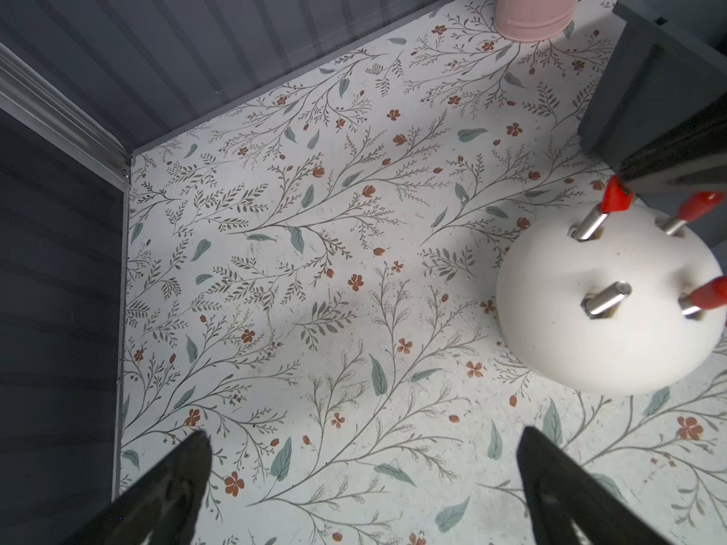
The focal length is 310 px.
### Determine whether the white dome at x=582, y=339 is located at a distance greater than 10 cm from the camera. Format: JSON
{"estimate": true}

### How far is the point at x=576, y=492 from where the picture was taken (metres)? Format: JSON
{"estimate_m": 0.071}

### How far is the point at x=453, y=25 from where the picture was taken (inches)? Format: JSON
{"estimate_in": 16.9}

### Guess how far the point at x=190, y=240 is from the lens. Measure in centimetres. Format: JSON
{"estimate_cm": 39.9}

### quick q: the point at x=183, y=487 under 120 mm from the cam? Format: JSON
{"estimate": true}

